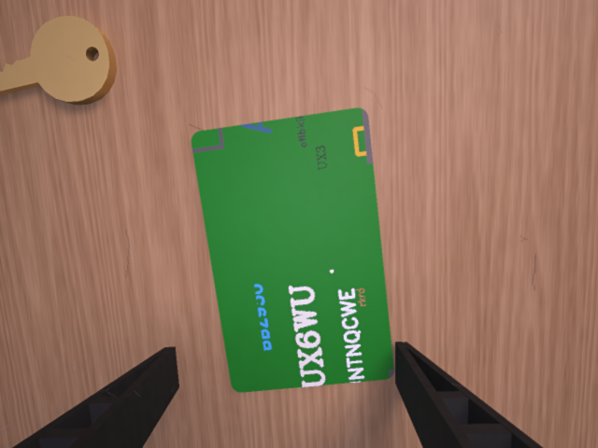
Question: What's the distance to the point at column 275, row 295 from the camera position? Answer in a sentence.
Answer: The picture puts the point at column 275, row 295 at a depth of 87 mm.

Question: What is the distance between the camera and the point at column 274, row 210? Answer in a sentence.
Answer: Along the camera's viewing axis, the point at column 274, row 210 is 85 mm out.

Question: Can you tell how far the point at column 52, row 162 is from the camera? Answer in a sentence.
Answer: The point at column 52, row 162 sits 87 mm from the camera.

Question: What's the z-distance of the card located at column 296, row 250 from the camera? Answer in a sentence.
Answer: The depth of the card located at column 296, row 250 is 86 mm.

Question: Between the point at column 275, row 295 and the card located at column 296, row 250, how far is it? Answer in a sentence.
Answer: The vector from the card located at column 296, row 250 to the point at column 275, row 295 has a length of 16 mm.

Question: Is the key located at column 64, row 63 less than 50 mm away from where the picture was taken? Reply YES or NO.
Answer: NO

